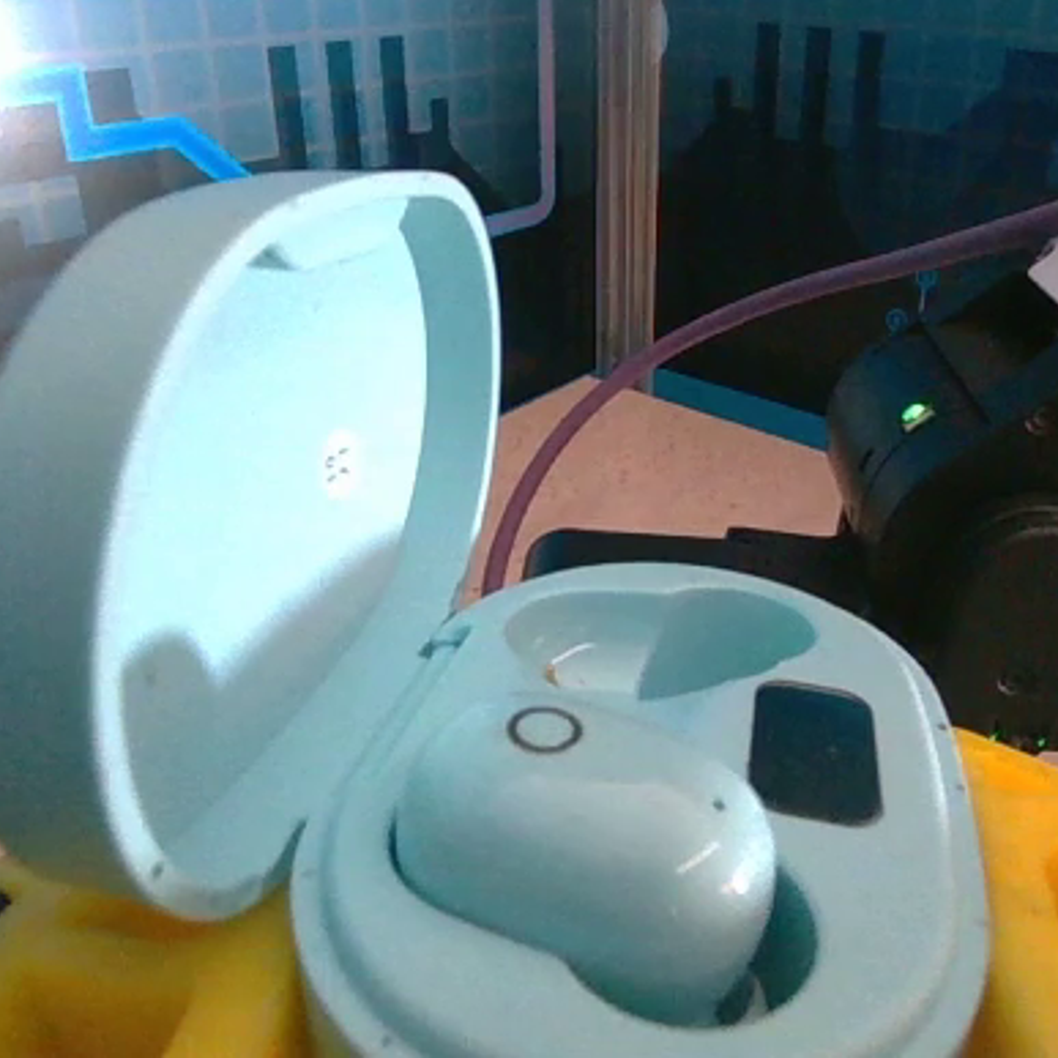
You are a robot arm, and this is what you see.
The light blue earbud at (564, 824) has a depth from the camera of 5.6 centimetres.
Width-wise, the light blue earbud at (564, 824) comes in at 1.3 centimetres.
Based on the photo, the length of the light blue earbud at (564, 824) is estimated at 2.1 centimetres.
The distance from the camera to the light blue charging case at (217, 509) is 6.6 centimetres.
